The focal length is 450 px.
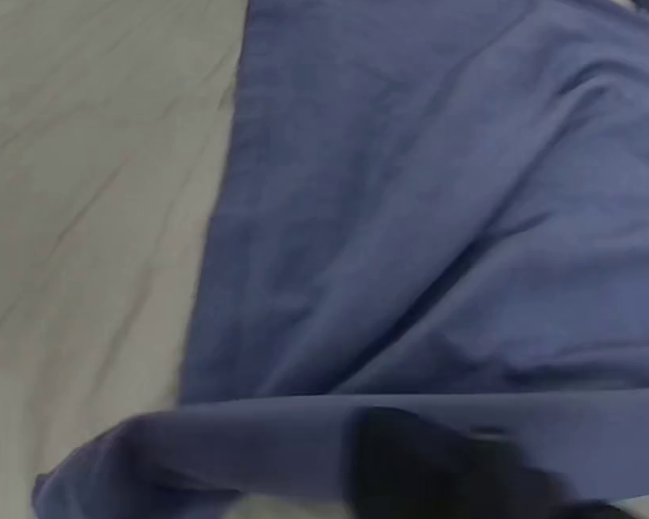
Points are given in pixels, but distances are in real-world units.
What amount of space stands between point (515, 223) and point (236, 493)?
6.77 inches

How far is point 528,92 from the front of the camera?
27.8 cm

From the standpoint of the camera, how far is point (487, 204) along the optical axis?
218mm

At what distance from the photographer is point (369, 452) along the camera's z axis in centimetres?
10.2

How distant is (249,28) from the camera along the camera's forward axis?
0.863 ft

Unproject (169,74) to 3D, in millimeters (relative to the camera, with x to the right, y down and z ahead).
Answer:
(-83, -106, 233)

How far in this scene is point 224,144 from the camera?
21.2 cm

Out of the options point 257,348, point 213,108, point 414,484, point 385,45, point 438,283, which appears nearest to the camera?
point 414,484

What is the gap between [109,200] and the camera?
0.609 feet

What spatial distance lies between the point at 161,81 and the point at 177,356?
158 mm

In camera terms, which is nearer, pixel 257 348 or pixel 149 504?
pixel 149 504

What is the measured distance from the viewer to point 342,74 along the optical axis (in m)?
0.252

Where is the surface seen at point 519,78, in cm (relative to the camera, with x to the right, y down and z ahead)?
(14.0, -11.4, 28.3)

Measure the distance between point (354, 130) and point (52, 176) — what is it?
0.154m

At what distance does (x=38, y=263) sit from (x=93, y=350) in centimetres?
4.9

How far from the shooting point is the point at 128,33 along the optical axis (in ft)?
0.819

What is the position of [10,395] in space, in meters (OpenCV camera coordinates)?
(-0.111, 0.054, 0.135)

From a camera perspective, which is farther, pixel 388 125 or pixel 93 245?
pixel 388 125

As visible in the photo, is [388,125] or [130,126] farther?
[388,125]

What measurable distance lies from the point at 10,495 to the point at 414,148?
0.769ft

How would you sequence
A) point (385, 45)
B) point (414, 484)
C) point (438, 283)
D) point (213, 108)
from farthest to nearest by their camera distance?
point (385, 45) > point (213, 108) > point (438, 283) > point (414, 484)

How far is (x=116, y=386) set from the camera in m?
0.147

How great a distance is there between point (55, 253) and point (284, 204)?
103mm
